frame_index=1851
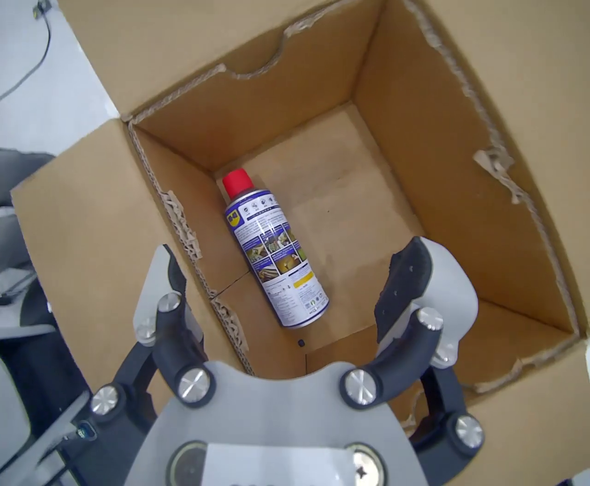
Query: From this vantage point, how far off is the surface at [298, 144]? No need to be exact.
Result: Estimated at 294 mm.
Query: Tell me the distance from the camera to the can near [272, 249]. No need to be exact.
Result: It's roughly 236 mm from the lens.
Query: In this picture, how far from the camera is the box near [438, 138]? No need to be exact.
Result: Its depth is about 183 mm.
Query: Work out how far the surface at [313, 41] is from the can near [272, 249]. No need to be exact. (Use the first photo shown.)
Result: It's about 188 mm.
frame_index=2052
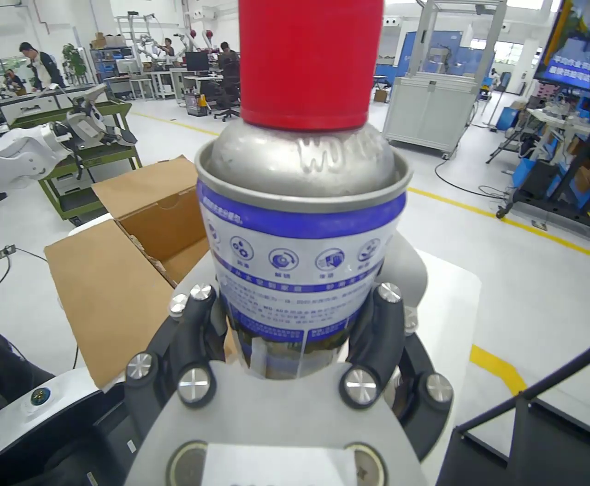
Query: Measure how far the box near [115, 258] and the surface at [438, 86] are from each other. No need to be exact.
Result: I get 3742 mm.
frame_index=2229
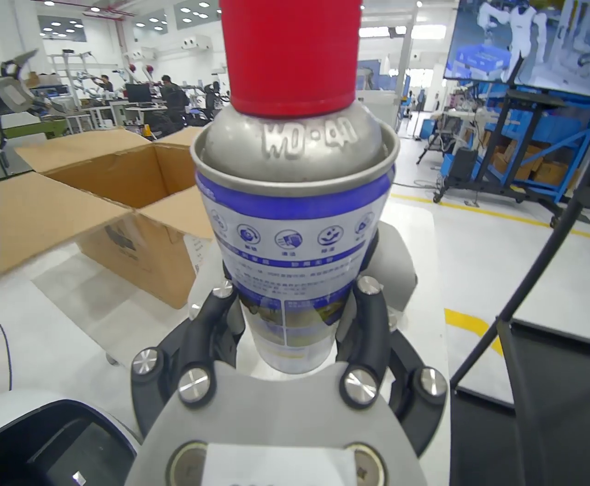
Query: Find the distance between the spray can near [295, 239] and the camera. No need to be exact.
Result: 60 mm or so.
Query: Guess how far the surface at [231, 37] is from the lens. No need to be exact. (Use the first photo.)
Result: Approximately 146 mm.
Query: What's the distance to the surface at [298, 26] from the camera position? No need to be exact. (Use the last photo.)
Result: It's roughly 42 mm from the lens.
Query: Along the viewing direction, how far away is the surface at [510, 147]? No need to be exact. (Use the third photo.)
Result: Roughly 2155 mm from the viewpoint.
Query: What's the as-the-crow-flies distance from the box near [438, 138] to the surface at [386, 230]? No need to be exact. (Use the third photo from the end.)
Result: The distance is about 131 mm.
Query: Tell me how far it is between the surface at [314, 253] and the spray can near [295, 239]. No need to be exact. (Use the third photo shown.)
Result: Roughly 8 mm in a straight line.
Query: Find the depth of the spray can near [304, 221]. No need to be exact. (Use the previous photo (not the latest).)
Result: The depth is 51 mm.
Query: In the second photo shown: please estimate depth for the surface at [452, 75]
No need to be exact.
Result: About 2609 mm.
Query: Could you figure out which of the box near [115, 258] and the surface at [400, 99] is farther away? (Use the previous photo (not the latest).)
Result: The surface at [400, 99] is more distant.
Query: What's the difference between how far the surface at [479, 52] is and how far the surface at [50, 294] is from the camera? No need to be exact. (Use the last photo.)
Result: By about 1226 mm.
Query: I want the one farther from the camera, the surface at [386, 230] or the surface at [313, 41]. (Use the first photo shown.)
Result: The surface at [386, 230] lies farther out.
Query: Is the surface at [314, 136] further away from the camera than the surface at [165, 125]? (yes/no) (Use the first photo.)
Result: yes
